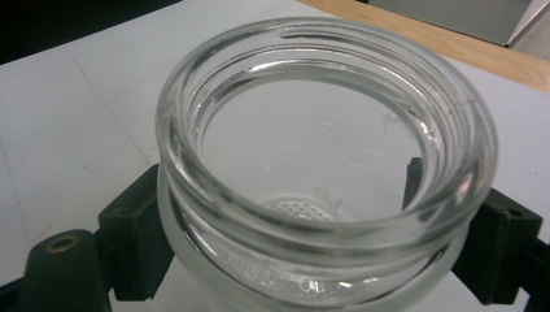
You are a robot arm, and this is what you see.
Compute the depth of the point at (369, 213) in camera coordinates. In centimetres, please.
Answer:
18.8 cm
Give an estimate of the distance between the point at (484, 60) and the point at (107, 37). In centimetres, please.
Answer:
46.9 cm
Camera-to-point at (103, 148) range in centimetres?
Answer:
24.3 cm
Guess how far the point at (107, 37) is from the lens. In centimetres, please.
Answer:
37.5 cm
